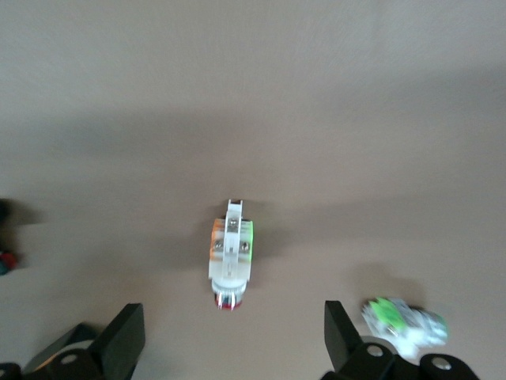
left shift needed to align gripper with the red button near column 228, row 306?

Yes.

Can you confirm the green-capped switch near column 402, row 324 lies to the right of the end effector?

Yes.

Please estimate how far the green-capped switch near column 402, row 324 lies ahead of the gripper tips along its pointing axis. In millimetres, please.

80 millimetres.

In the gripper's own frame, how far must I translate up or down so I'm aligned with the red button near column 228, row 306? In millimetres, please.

Down: 30 millimetres.

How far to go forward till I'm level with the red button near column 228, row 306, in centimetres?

6.7 centimetres.

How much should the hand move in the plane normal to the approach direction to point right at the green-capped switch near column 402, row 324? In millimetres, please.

Right: 130 millimetres, then down: 52 millimetres.

